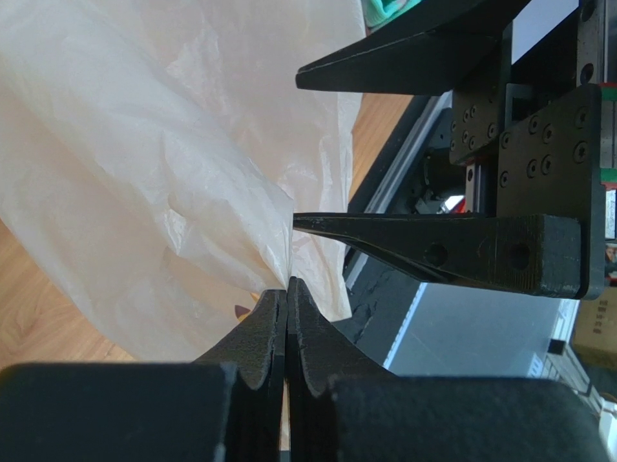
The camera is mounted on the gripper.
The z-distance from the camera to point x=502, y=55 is 16.9 cm.
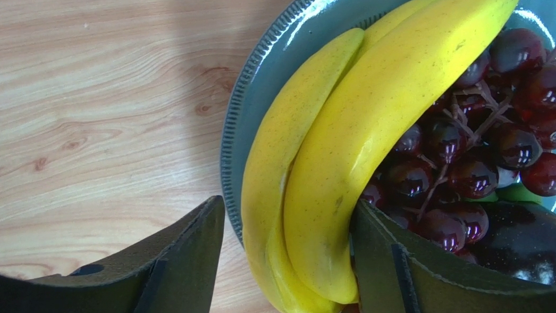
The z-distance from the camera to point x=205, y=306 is 11.5 cm.
